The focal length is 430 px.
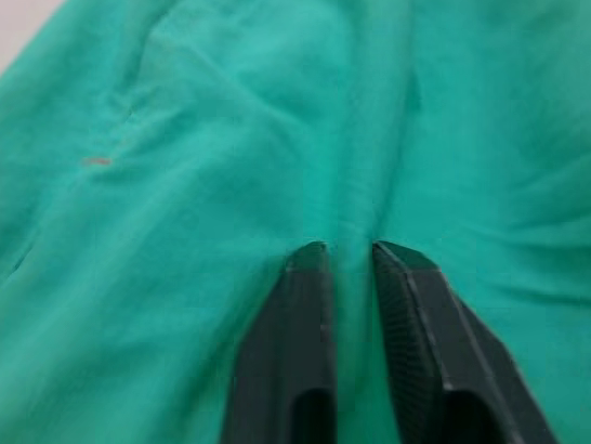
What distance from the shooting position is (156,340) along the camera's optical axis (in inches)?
3.13

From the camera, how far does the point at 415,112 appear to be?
0.381ft

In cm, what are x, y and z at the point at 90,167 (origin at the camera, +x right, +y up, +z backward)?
(-4.7, 1.2, -9.7)

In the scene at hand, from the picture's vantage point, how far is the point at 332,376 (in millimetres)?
60

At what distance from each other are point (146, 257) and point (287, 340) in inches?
1.42

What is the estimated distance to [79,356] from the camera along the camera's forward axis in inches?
2.96

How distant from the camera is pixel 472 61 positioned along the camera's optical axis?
4.83 inches

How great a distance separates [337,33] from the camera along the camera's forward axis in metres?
0.12

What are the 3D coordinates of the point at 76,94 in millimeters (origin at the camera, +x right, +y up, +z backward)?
(-57, 33, -111)

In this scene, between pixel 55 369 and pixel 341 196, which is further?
pixel 341 196

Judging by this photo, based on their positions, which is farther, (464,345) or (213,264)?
(213,264)

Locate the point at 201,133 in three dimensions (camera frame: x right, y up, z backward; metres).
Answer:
(-0.023, 0.021, -0.104)

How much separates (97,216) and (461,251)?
0.268ft

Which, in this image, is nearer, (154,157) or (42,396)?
(42,396)

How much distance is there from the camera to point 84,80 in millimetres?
113

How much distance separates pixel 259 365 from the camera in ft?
0.21

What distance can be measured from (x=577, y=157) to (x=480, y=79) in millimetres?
37

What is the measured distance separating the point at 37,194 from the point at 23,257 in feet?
0.05

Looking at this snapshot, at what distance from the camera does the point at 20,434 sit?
7.0 centimetres

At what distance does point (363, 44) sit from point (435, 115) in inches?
1.10
